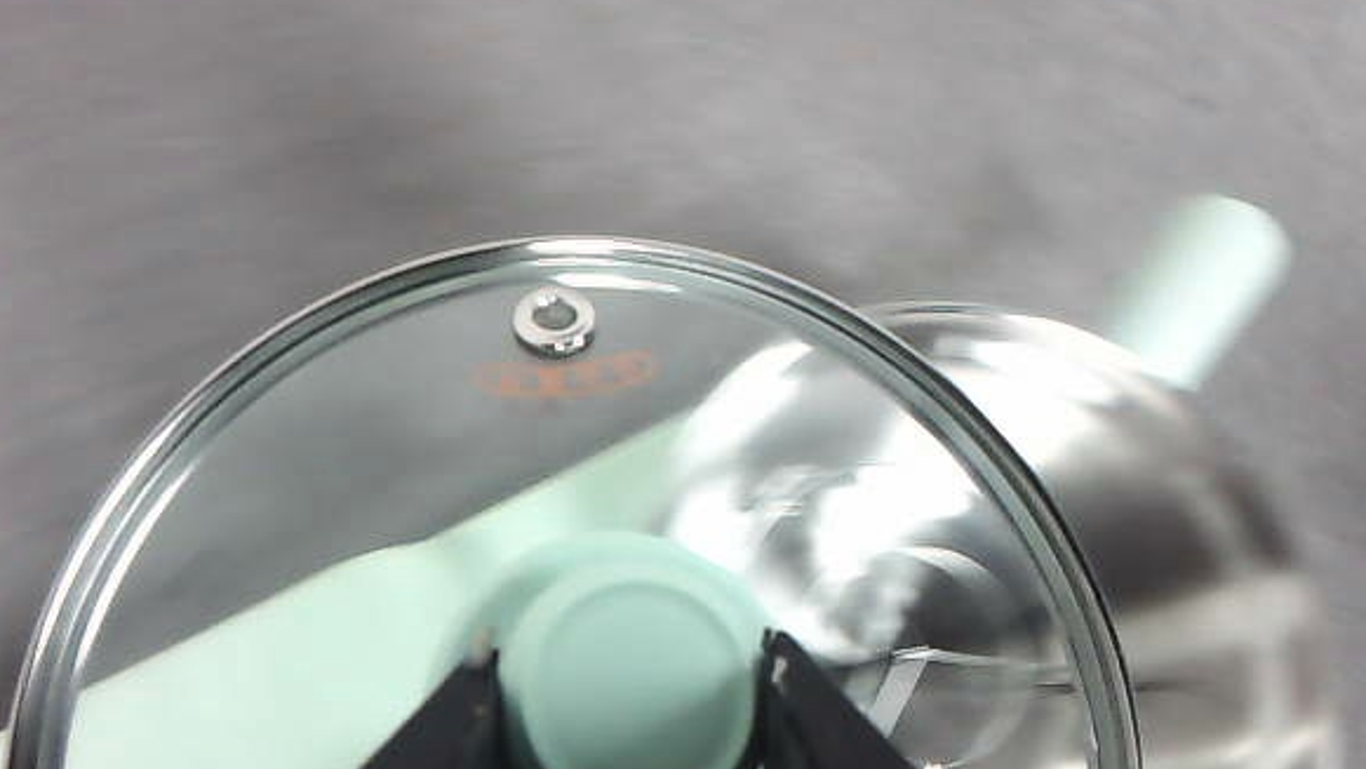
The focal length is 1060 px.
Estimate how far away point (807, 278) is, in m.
0.42
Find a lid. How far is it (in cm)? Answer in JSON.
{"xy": [527, 447], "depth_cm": 18.6}
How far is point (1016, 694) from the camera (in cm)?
17.0
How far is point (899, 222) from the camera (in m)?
0.43
